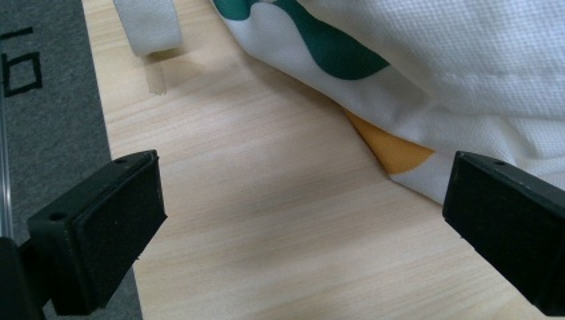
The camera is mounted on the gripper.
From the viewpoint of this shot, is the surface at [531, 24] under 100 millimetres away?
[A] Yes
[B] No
A
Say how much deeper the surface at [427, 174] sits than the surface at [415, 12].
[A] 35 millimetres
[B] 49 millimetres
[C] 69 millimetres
C
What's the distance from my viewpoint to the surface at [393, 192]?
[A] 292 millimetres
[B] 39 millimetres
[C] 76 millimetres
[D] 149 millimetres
D
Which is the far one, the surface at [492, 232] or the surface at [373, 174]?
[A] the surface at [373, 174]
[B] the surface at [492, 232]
A
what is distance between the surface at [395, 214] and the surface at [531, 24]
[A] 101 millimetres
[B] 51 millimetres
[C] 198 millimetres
A
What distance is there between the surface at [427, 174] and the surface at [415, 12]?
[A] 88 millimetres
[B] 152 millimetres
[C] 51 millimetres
A
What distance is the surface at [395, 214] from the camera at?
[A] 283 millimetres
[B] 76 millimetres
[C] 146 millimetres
C
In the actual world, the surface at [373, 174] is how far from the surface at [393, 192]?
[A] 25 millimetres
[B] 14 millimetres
B
